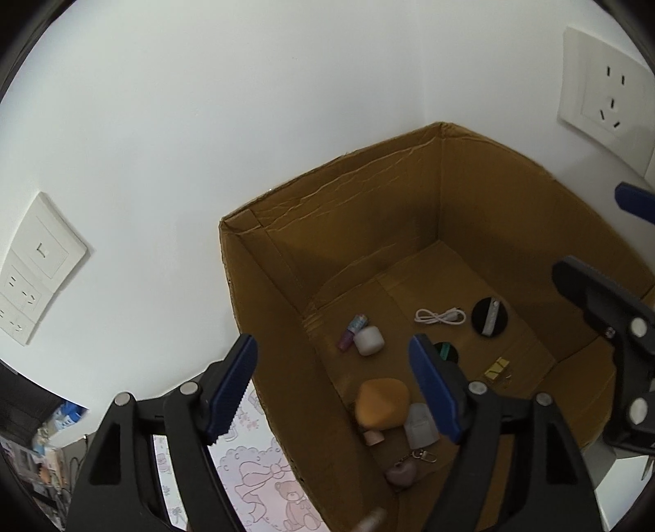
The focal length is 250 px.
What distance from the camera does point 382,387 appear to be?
0.258 metres

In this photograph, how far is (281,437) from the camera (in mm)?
100

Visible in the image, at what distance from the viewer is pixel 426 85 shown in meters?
0.218

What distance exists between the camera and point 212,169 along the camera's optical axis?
0.621 feet

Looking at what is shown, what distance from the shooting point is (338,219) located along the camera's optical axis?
0.282 m

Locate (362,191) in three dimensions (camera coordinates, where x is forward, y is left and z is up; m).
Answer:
(0.269, -0.032, 0.088)

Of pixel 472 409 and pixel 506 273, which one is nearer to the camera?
pixel 472 409

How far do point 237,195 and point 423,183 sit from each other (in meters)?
0.223

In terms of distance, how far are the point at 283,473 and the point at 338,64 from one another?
0.473 meters

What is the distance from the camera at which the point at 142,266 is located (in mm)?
205

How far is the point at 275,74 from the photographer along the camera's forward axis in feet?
0.518

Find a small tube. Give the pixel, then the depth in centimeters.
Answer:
(352, 331), 32.3 centimeters

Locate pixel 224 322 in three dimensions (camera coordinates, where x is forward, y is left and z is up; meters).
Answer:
(0.324, 0.154, -0.073)

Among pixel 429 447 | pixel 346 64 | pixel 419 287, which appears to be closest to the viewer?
pixel 346 64

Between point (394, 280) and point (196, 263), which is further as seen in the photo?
point (394, 280)

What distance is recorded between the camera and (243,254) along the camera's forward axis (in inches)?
9.04

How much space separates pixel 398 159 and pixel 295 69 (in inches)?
5.82

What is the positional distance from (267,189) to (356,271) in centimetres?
18.2
